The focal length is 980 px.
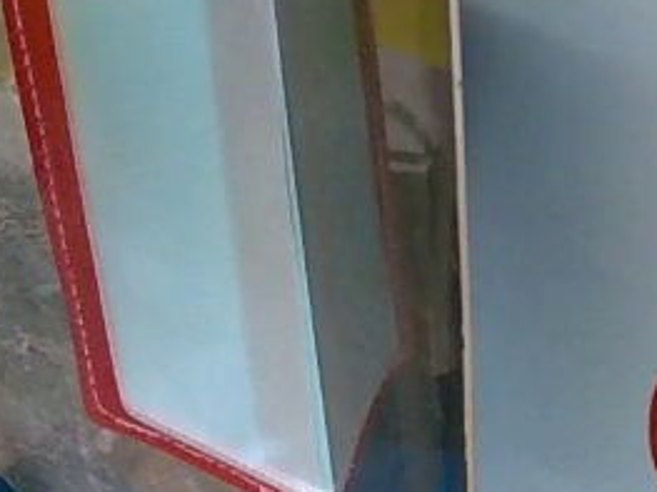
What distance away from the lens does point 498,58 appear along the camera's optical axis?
0.099m

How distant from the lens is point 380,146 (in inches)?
4.24

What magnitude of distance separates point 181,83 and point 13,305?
10.8 centimetres

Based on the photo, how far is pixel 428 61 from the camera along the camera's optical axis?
0.097m

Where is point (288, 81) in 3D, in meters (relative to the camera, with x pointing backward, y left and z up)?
(-0.120, 0.005, 0.020)

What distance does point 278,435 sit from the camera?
0.486 ft

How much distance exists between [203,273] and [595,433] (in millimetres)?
67

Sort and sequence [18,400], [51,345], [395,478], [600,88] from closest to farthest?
[600,88] → [395,478] → [51,345] → [18,400]

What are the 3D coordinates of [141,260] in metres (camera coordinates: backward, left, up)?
(-0.161, 0.029, -0.002)

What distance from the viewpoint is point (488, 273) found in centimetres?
10.9

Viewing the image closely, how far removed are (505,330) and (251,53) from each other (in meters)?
0.048

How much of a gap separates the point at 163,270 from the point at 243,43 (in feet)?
0.148

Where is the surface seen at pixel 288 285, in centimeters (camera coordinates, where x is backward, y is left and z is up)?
(-13.4, 0.5, -0.5)

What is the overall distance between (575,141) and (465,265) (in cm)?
1.7

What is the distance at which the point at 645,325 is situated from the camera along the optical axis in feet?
0.315

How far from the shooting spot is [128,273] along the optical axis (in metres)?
0.165

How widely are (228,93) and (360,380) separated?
0.041 meters

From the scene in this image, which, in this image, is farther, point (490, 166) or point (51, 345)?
point (51, 345)

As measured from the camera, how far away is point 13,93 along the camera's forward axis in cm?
19.5

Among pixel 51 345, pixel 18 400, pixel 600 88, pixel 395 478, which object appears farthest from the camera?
pixel 18 400

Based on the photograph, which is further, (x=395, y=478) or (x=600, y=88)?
(x=395, y=478)

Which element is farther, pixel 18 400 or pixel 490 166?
pixel 18 400

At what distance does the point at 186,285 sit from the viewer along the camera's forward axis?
0.504 feet
